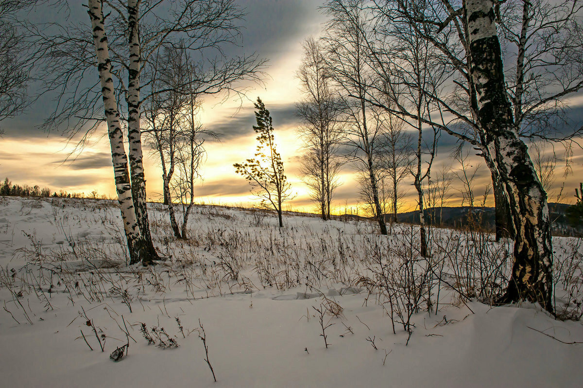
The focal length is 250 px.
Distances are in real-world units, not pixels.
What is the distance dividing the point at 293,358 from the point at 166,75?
31.9ft

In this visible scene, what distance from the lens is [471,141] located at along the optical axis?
4.16m

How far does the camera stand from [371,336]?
6.88ft

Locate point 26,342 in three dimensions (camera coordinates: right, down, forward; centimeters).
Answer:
(-245, 138, 227)

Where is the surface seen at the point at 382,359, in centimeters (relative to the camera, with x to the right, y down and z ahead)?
(66, 120, 177)

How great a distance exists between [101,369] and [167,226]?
413 inches

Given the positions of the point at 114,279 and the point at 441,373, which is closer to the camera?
the point at 441,373

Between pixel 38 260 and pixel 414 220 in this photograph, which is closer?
pixel 414 220

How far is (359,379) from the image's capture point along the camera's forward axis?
1601 millimetres

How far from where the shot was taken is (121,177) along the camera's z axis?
5121 mm

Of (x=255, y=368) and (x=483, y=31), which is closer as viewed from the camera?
(x=255, y=368)

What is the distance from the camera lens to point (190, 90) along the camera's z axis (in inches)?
257

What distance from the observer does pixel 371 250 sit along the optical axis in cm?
593

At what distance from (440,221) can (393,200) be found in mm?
17223

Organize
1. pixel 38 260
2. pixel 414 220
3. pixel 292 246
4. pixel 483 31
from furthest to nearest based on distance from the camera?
pixel 292 246 > pixel 38 260 > pixel 414 220 > pixel 483 31

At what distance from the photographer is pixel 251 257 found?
607cm

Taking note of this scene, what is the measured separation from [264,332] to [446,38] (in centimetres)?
691

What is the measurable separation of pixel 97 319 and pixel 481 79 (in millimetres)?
4880

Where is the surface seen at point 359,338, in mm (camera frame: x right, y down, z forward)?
(576, 1225, 2086)

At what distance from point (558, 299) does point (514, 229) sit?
1381 mm

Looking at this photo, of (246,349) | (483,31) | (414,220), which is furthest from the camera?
(414,220)

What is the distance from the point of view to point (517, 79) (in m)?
7.40

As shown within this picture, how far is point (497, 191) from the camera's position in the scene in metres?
8.46
